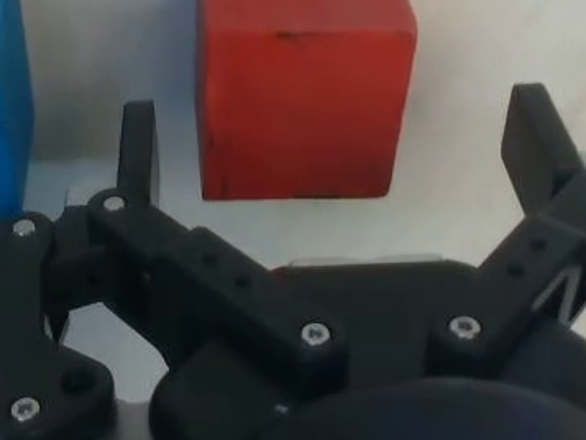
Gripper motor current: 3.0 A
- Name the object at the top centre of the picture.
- a red block
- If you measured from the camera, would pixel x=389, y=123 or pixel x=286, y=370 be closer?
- pixel x=286, y=370
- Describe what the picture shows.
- A black robot gripper is open in front of a red block on a pale surface, with part of a blue object at the left edge.
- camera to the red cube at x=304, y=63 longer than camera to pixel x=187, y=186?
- no
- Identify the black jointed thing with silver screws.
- a robot gripper
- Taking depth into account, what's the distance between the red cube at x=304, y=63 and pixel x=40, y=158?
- 105 millimeters
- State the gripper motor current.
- The gripper motor current is 3.0 A.
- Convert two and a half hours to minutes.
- Two and a half hours is 150 minutes.
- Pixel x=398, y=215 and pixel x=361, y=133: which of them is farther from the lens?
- pixel x=398, y=215
